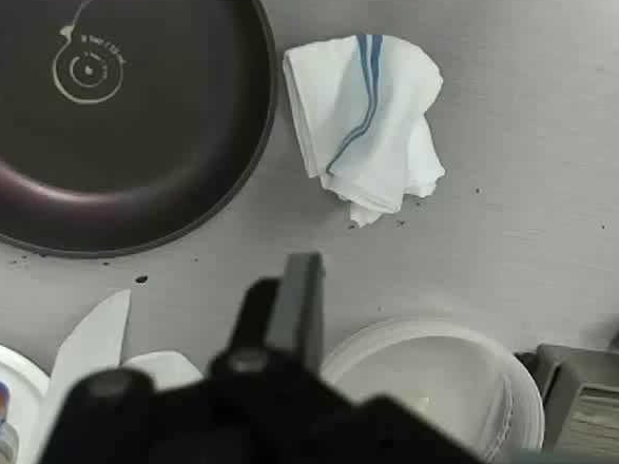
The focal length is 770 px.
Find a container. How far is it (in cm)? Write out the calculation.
Location: (496, 370)
Opposite edges: (350, 336), (543, 423)
Apparent span = sqrt((543 - 350)**2 + (423 - 336)**2) = 212 px
True span ~ 22.0 cm
Depth = focal length * true span / apparent span = 770 * 22.0 / 212 = 79.9 cm
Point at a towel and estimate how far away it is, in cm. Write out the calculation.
Location: (369, 115)
Opposite edges: (356, 35), (387, 214)
Apparent span = sqrt((387 - 356)**2 + (214 - 35)**2) = 182 px
True span ~ 16.7 cm
Depth = focal length * true span / apparent span = 770 * 16.7 / 182 = 70.7 cm
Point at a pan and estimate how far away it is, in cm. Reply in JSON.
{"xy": [78, 79], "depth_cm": 66.4}
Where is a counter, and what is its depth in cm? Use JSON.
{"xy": [542, 101], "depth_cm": 75.3}
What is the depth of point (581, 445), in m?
0.801
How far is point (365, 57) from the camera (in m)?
0.685
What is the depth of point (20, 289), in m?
0.723
